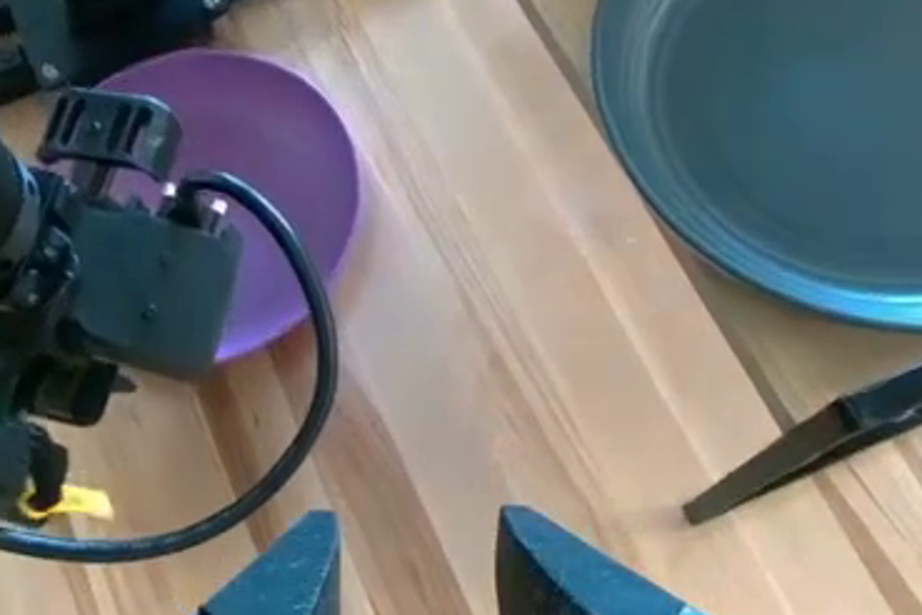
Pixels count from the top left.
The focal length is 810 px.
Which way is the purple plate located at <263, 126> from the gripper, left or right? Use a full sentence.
Relative to the end effector, the purple plate located at <263, 126> falls on the left.
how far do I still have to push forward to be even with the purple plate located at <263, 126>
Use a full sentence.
Moving straight along its axis, the tool tip reaches the level of the purple plate located at <263, 126> after 16 inches.
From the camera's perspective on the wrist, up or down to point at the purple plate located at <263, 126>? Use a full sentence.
Aiming the end effector at the purple plate located at <263, 126> requires, in the camera image, a move up.
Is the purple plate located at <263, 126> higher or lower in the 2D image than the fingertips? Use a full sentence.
The purple plate located at <263, 126> is higher in the 2D image.
